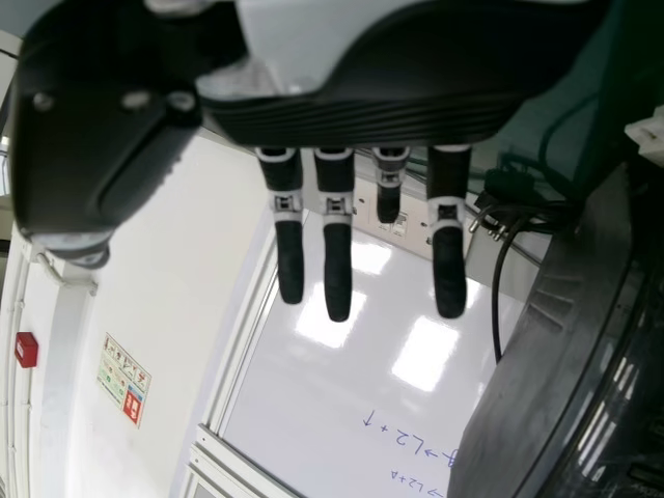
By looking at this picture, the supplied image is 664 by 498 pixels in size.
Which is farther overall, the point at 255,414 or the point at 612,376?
the point at 255,414

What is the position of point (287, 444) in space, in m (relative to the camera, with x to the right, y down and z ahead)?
(-0.044, 0.131, 0.243)

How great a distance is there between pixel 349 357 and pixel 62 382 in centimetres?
28.1

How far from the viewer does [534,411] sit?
83 mm

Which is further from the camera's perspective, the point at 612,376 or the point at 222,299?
the point at 222,299

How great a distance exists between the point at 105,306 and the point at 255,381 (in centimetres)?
16.4

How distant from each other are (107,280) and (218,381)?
141 mm

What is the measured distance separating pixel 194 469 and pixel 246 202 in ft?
0.680

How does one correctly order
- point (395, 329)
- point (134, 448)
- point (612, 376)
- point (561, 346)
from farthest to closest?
1. point (134, 448)
2. point (395, 329)
3. point (561, 346)
4. point (612, 376)

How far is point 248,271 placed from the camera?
0.842 ft

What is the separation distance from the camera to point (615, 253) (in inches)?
2.78

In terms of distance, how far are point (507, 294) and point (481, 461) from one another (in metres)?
0.101

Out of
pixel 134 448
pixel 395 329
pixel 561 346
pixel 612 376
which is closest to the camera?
pixel 612 376

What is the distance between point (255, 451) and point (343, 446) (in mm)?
68

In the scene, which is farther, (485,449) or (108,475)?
(108,475)

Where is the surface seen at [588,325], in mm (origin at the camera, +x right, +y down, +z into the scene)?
(49, 16, 73)

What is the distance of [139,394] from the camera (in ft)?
0.945

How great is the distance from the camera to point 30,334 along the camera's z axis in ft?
0.897

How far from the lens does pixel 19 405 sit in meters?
0.264

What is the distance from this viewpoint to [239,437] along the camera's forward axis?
0.255m

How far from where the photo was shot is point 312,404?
0.782 feet

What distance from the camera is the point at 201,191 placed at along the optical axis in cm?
27.1

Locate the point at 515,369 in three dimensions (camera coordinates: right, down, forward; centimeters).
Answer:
(5.5, 4.1, 12.3)
